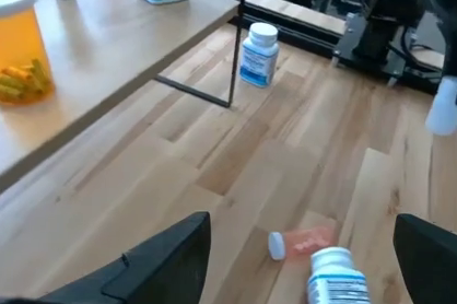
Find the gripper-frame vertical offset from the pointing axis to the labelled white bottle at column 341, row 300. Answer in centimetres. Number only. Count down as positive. 14
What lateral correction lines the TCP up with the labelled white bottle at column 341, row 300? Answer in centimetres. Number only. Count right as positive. 4
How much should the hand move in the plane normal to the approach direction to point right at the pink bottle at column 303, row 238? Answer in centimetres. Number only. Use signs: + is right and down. 1, 13
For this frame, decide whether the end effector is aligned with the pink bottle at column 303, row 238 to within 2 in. no
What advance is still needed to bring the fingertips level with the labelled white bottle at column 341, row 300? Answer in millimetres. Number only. 140
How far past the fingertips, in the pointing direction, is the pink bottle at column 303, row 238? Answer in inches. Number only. 9
